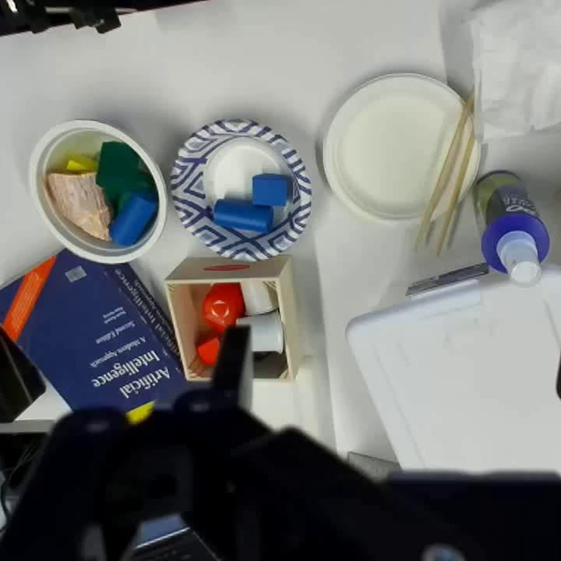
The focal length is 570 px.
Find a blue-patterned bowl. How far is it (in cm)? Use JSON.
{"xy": [246, 246], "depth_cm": 62.5}
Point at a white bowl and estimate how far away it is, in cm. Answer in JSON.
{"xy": [76, 139], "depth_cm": 58.8}
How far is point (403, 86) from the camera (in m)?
0.54
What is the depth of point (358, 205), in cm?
59.5
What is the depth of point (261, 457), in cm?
9.1
